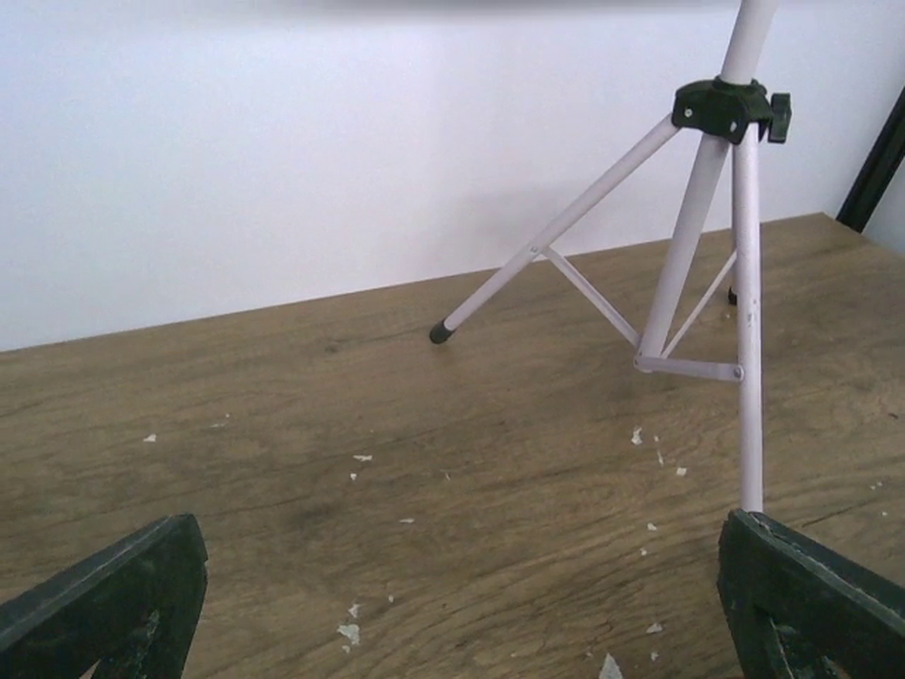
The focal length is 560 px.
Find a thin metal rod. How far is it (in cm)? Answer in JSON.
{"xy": [557, 260], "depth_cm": 47.8}
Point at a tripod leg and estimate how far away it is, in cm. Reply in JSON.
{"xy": [652, 142], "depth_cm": 37.5}
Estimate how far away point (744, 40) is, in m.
0.323
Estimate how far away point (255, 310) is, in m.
0.610
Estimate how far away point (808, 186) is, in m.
0.765
